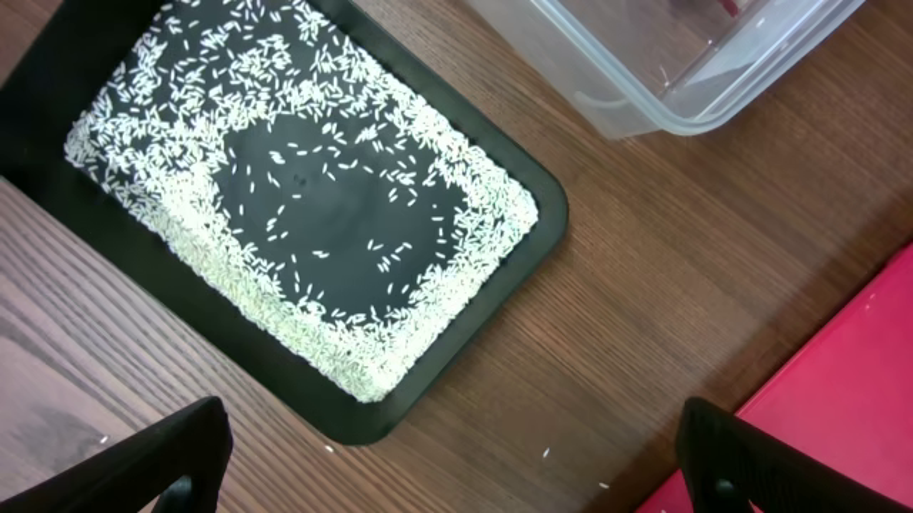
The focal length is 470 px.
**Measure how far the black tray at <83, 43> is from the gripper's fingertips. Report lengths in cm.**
roughly 30.2 cm

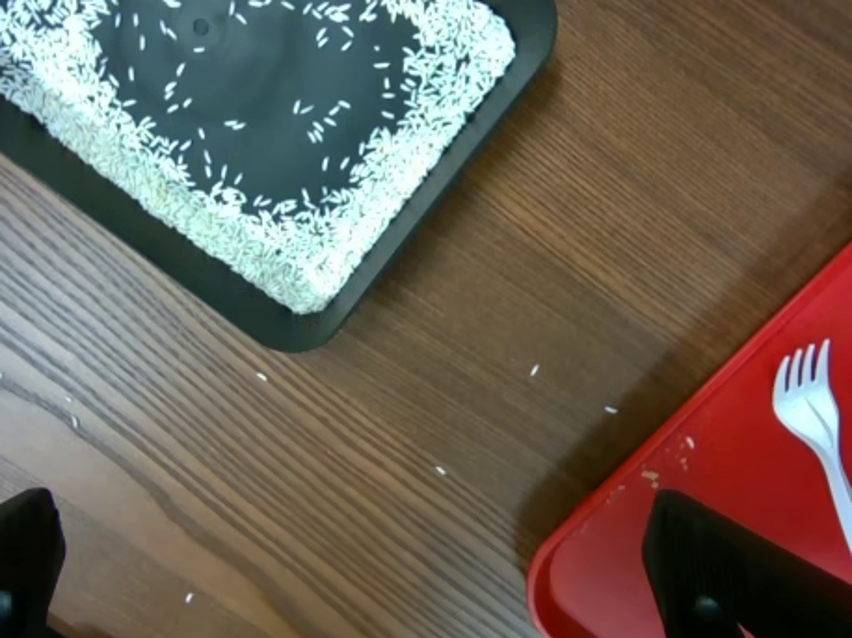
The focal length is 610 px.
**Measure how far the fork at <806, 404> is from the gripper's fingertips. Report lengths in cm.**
roughly 29.2 cm

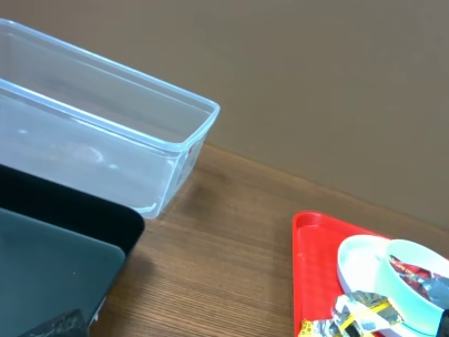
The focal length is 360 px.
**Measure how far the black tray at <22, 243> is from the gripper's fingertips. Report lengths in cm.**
roughly 28.7 cm

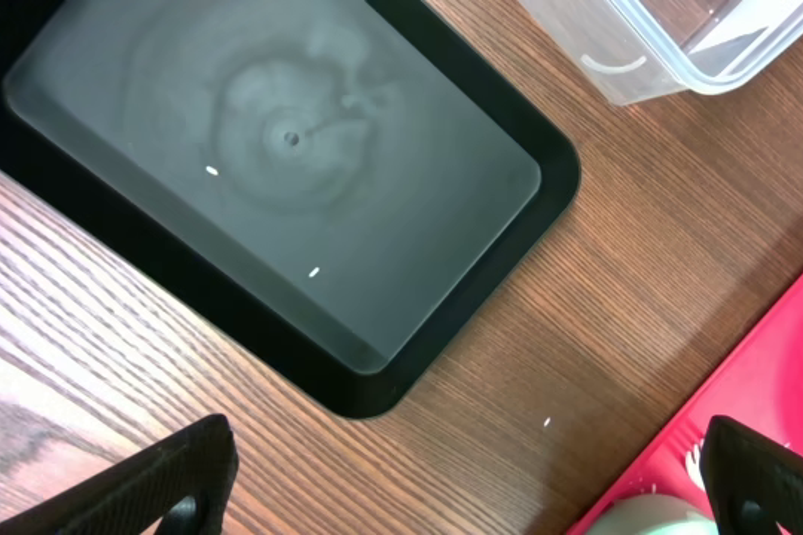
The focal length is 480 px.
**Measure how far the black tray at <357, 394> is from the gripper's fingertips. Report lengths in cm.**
roughly 19.8 cm

